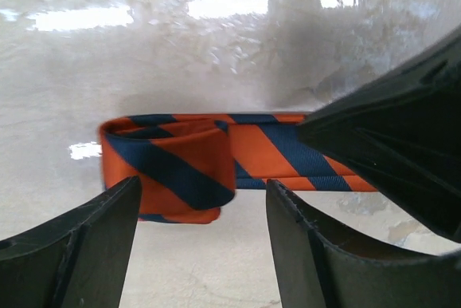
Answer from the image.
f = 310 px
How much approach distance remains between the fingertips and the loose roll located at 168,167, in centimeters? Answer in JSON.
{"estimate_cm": 0.9}

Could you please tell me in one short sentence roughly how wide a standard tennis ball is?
A standard tennis ball is about 6.7 centimetres in diameter.

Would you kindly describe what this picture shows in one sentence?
A partly rolled or folded strip with orange and dark blue diagonal stripes lies on a shiny, light grey surface, with black gripper parts around the edges.

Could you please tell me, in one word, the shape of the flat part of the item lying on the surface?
Rectangular

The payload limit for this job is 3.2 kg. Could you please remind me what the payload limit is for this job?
It is 3.2 kg.

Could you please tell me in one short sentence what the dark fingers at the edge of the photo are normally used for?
They are normally used for gripping and picking up objects.

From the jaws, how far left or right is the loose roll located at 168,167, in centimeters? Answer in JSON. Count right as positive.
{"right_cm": -1.7}

